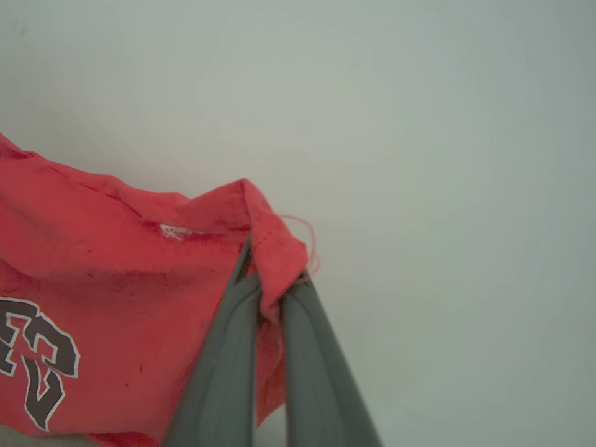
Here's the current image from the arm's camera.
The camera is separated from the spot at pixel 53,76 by 25.9 centimetres.
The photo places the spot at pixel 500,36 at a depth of 24.2 centimetres.
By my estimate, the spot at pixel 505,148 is 24.5 centimetres from the camera.
